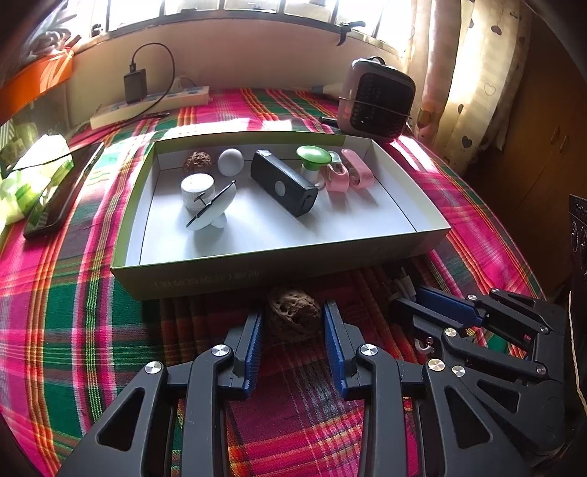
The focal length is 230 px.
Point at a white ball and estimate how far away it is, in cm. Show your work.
Position in the image: (230, 162)
Opposite edges: (220, 173), (241, 152)
Apparent size = sqrt((241 - 220)^2 + (173 - 152)^2) = 30 px
Actual size: about 2.6 cm
Distance = focal length * actual size / apparent size = 230 * 2.6 / 30 = 19.9 cm
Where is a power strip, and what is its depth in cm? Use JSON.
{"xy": [128, 111], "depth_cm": 28.1}
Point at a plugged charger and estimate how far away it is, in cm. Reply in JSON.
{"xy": [134, 85], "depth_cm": 26.0}
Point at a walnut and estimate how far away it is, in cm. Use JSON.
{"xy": [198, 161], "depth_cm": 17.4}
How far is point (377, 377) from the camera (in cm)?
6.3
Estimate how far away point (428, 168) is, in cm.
31.9
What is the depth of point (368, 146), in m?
0.242
